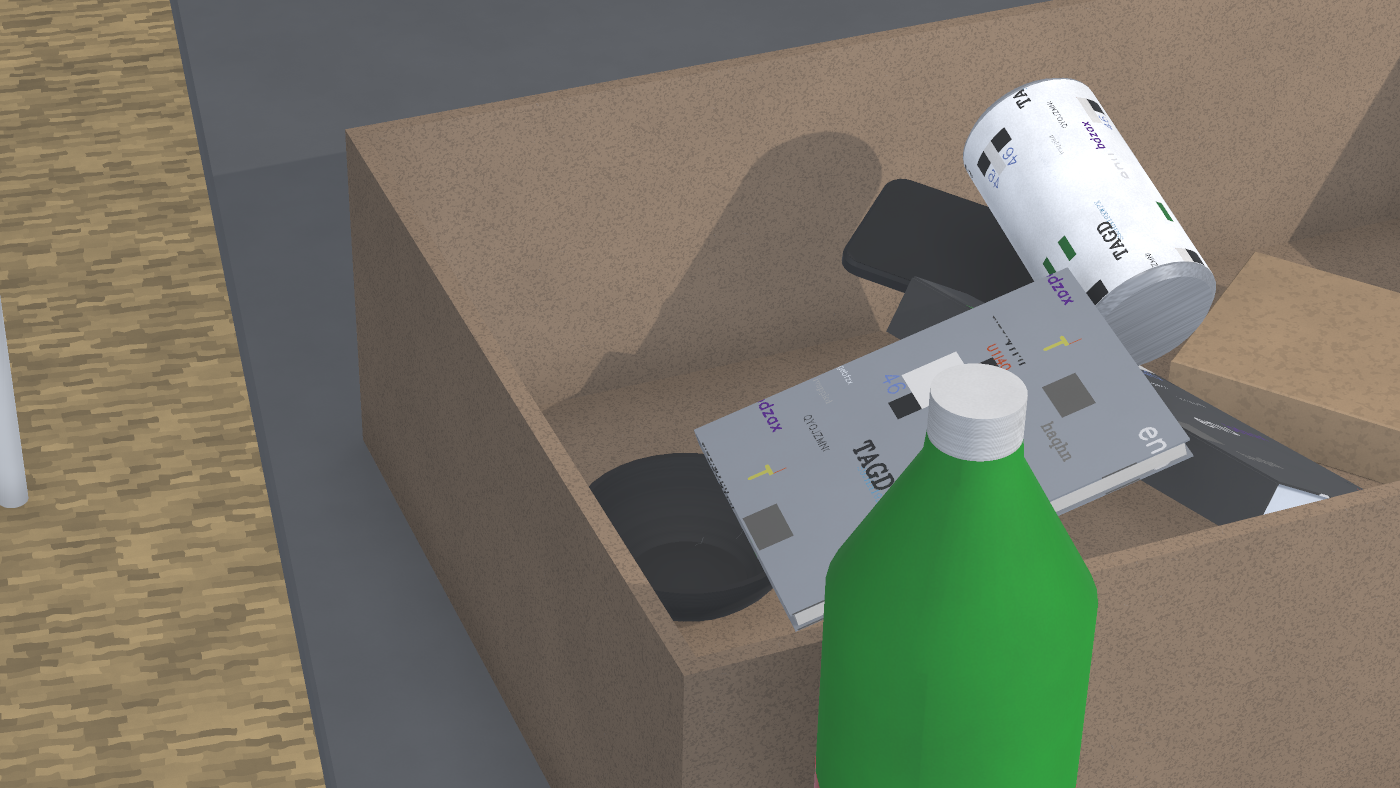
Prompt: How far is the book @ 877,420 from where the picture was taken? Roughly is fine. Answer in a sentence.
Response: Its depth is about 1.2 meters.

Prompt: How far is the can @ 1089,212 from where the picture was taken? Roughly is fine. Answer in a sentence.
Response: Its depth is about 1.3 meters.

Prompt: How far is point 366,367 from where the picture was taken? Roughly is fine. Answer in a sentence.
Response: Its depth is about 1.4 meters.

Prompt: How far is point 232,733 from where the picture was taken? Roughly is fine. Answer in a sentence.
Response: Its depth is about 2.5 meters.

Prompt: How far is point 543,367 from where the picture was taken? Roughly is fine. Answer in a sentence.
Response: Its depth is about 1.4 meters.

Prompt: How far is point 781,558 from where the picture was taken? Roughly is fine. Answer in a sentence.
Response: Its depth is about 1.2 meters.

